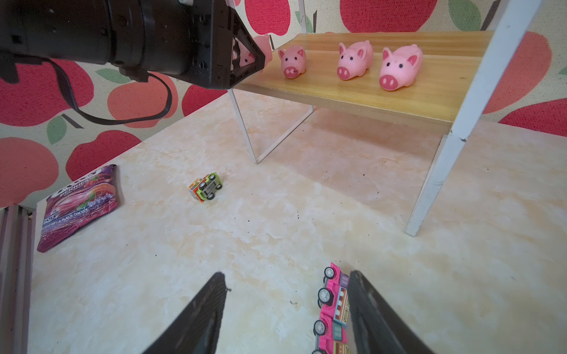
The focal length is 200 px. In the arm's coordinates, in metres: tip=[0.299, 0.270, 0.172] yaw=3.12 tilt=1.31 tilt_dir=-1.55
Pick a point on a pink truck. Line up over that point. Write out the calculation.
Pink truck: pixel (329, 326)
Where the gripper would land: (313, 348)
Offset right in the picture ≈ 0.018 m
Offset up in the picture ≈ 0.010 m
Picture right, in the arm's axes = (cos(yaw), sin(yaw)) = (cos(3.12), sin(3.12)) = (-1.000, 0.022)
Picture up, in the arm's axes = (-sin(yaw), cos(yaw)) = (-0.022, -1.000)
Move = offset right × picture right + offset up × picture up = 0.018 × (-1.000, 0.022) + 0.010 × (-0.022, -1.000) = (-0.018, -0.010) m
Target = tip + move = (0.299, 0.270) + (-0.018, -0.010) = (0.281, 0.260) m
Distance to move = √((-0.018)² + (-0.010)²) = 0.021 m
Lined up already (within 0.02 m)? 0.021 ≥ 0.02, so no
